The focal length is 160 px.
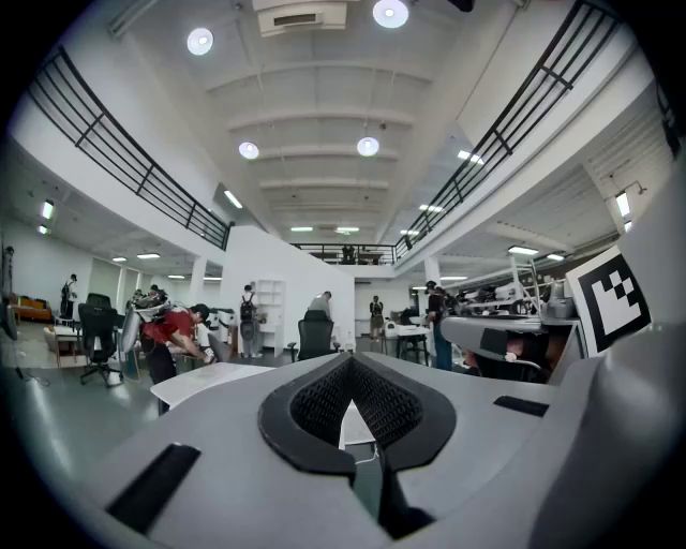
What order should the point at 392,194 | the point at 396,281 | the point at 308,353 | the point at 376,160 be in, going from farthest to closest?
the point at 396,281 > the point at 392,194 > the point at 376,160 > the point at 308,353

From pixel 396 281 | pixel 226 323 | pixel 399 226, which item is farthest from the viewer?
pixel 399 226

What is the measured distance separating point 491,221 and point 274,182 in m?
6.54

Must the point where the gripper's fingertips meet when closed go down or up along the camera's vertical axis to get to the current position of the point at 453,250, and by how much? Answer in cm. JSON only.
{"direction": "up", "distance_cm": 62.9}

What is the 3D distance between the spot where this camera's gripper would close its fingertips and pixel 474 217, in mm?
3077

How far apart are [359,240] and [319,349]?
716.7 cm

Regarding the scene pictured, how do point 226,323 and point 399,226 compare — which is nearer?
point 226,323

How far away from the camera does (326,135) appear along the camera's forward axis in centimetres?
381.3

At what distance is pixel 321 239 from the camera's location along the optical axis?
27.500 feet

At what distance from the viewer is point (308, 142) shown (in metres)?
3.98

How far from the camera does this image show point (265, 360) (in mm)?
2828

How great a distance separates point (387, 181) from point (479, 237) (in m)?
4.16

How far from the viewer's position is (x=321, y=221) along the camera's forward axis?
25.612 feet

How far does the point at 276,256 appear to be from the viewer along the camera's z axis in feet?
13.40

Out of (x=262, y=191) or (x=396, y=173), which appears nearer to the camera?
(x=396, y=173)

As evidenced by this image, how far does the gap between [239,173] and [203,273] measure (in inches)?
134.65

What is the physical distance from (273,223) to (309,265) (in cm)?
442.8

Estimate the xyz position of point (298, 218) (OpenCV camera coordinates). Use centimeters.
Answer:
(-234.7, -272.4, 749.3)

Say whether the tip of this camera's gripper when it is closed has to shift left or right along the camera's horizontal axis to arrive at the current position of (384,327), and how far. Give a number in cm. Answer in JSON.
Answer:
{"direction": "right", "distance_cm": 87.4}

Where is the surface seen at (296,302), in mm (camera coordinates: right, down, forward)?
(-1241, 713, 3865)

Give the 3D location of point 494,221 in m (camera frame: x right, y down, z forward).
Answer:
(2.350, -0.839, 1.984)

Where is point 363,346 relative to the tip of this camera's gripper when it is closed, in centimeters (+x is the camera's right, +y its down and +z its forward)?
(47.1, 198.9, 419.3)

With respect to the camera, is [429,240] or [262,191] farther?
[262,191]

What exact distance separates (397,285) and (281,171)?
238.84 inches

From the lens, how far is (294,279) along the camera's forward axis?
4.00 m

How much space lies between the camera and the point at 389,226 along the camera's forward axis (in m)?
6.57

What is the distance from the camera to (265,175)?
500.7 centimetres
